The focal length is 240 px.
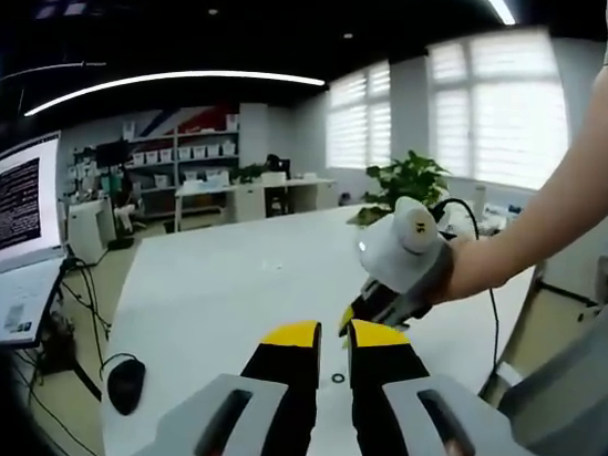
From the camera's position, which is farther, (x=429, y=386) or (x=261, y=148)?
(x=261, y=148)

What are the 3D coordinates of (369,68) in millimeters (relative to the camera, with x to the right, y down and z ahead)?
(1059, -2782, 3262)

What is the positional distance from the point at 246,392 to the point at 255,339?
37.8 cm

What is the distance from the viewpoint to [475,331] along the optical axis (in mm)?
333

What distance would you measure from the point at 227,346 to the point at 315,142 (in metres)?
5.179

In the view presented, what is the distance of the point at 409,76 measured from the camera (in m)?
2.503

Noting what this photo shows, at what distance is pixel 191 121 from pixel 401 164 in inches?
212.25

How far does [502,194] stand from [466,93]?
1235mm

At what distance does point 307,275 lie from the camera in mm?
641

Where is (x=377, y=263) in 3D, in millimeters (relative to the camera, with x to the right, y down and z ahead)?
(61, 31, 188)

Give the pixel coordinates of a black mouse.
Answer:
[126,383]

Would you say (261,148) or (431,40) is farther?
(261,148)

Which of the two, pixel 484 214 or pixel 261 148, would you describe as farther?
pixel 261 148

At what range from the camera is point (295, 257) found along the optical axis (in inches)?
30.21

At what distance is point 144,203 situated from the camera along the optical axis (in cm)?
454.0

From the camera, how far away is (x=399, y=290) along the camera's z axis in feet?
0.623

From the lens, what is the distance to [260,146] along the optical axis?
18.258 ft

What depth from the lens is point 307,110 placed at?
205.08 inches
